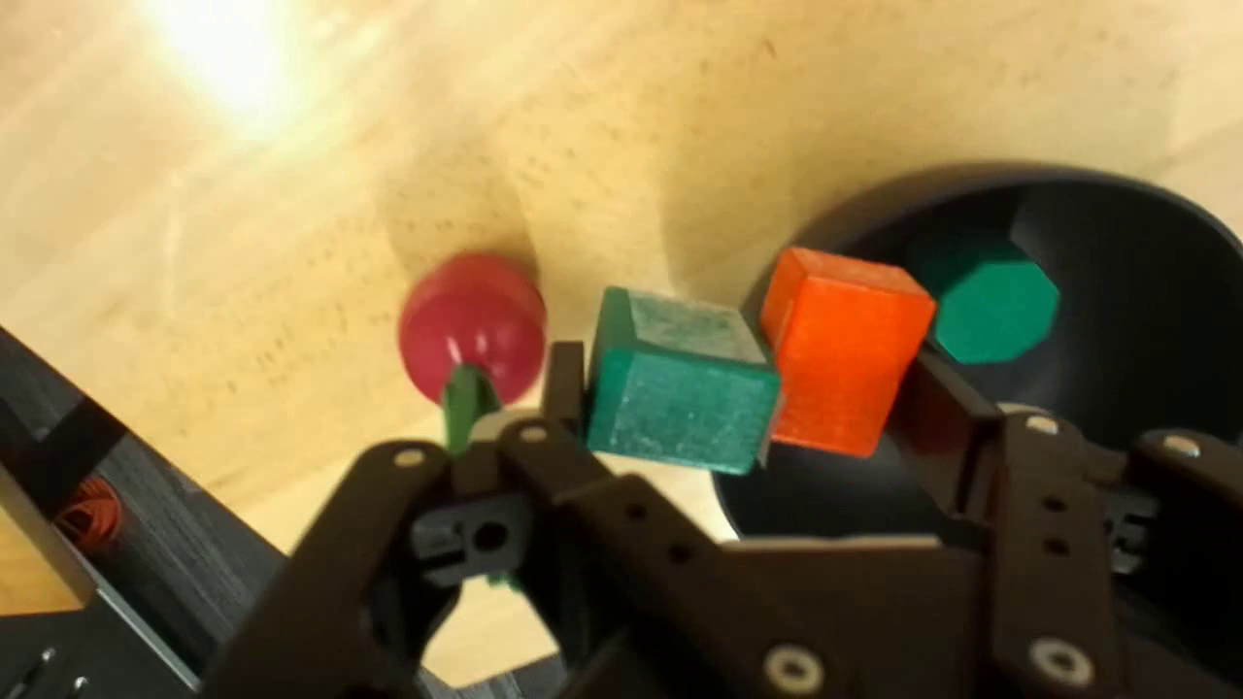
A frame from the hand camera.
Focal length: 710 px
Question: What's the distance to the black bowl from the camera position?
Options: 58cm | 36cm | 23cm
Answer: 23cm

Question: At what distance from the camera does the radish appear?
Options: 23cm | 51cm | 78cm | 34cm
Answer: 23cm

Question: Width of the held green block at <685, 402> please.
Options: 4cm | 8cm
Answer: 4cm

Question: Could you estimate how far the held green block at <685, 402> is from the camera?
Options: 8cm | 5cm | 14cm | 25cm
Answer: 14cm

